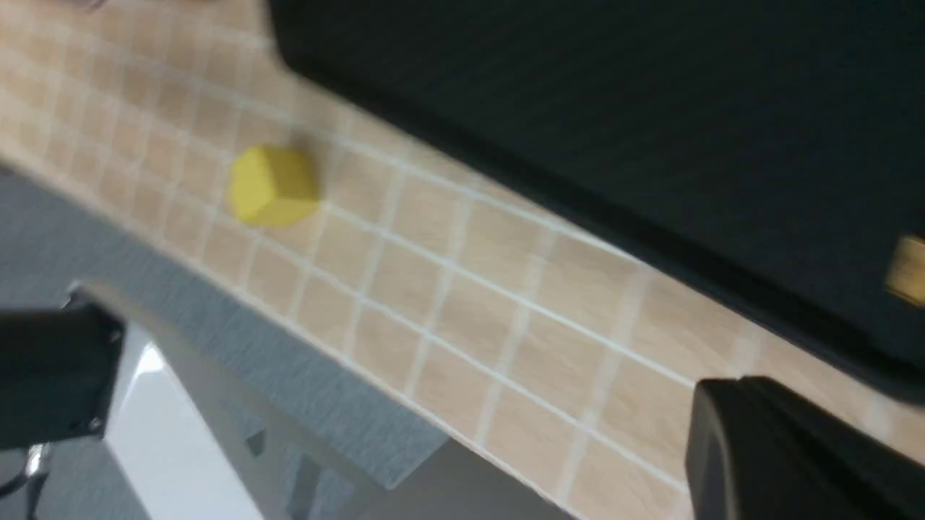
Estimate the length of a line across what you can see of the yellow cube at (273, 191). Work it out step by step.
Actual size: about 4.8 cm
Edge pixels: (270, 228), (277, 145)
Size in the image = sqrt((277 - 270)^2 + (228 - 145)^2) = 83 px
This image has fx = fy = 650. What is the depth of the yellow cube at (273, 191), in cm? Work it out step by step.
Depth = focal length * actual size / size in the image = 650 * 4.8 / 83 = 37.6 cm
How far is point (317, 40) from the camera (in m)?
0.375
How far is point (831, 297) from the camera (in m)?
0.239
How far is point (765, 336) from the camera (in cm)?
25.1
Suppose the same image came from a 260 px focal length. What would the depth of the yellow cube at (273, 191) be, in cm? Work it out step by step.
Depth = focal length * actual size / size in the image = 260 * 4.8 / 83 = 15.0 cm
